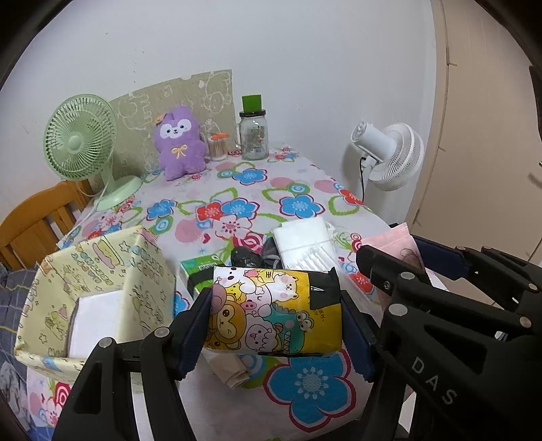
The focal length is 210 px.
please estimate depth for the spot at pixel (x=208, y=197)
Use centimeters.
The camera is 41.6 centimeters from the spot at pixel (x=208, y=197).
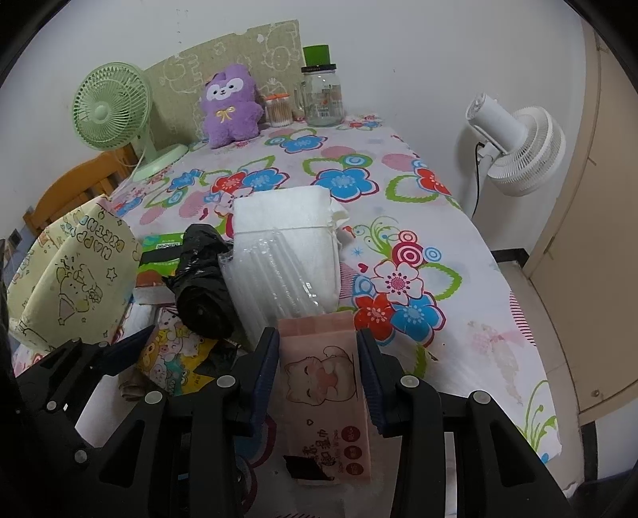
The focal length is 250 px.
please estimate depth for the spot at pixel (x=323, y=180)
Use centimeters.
The camera is 28.7 centimeters from the spot at pixel (x=323, y=180).
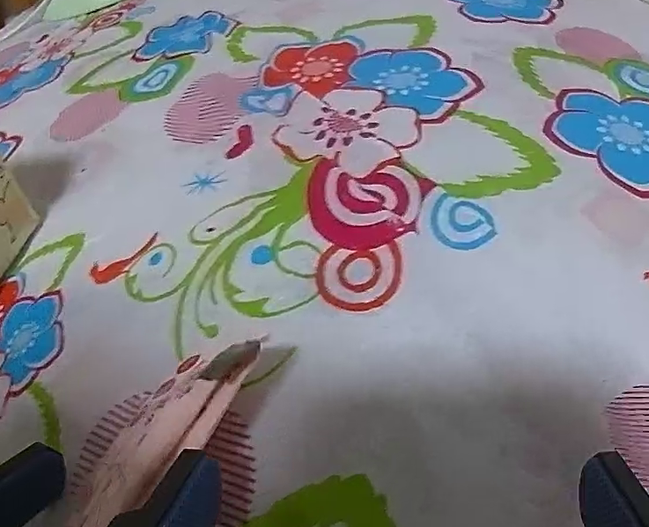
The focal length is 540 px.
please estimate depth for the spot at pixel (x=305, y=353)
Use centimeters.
The camera is 15.9 centimeters from the spot at pixel (x=305, y=353).
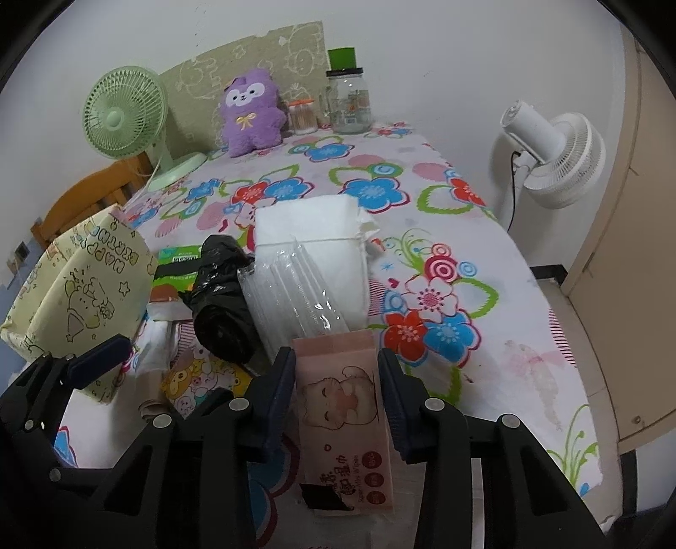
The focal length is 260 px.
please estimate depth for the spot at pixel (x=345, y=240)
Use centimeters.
The camera is 15.5 centimeters from the spot at pixel (x=345, y=240).
